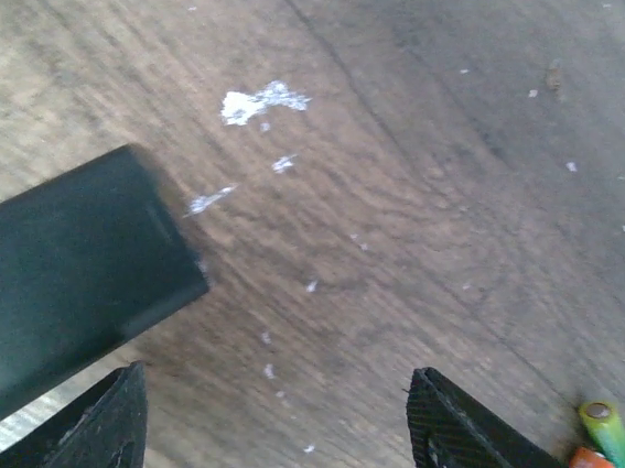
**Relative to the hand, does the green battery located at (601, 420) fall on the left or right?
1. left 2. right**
2

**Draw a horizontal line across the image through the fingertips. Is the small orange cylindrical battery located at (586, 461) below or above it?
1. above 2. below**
2

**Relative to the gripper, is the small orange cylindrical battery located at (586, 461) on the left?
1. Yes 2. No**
2

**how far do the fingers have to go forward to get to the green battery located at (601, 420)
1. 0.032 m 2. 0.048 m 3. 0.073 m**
1

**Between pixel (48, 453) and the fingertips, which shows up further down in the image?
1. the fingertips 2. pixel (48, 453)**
2

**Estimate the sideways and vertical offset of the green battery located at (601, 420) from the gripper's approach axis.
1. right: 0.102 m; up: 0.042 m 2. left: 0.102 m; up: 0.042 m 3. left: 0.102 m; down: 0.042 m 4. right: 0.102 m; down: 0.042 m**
4

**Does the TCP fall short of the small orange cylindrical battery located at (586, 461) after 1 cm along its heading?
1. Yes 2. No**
1

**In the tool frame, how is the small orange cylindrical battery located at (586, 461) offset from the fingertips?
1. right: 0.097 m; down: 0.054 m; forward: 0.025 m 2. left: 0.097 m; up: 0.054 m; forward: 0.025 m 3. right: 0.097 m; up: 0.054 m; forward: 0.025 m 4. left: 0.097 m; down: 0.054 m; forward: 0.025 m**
1

